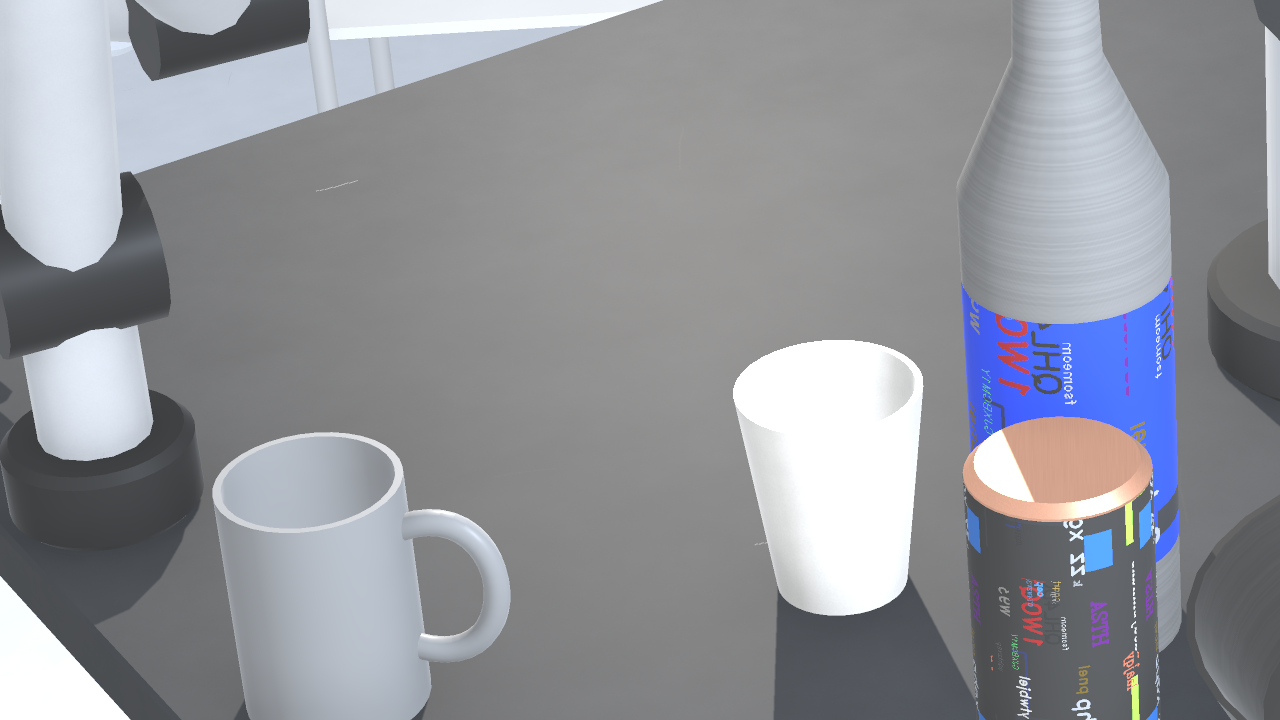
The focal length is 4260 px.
Input: Could you estimate how far the cup seen at (x=834, y=469) is from the camera?
A. 3.02 m B. 1.59 m
Output: B. 1.59 m
Input: Need depth of the mug seen at (x=338, y=580) from the camera.
A. 1.55 m B. 2.62 m
Output: A. 1.55 m
Input: The spot at pixel (x=1067, y=632) vs the spot at pixel (x=150, y=475): is the first one nearer the camera?
A. No B. Yes
Output: B. Yes
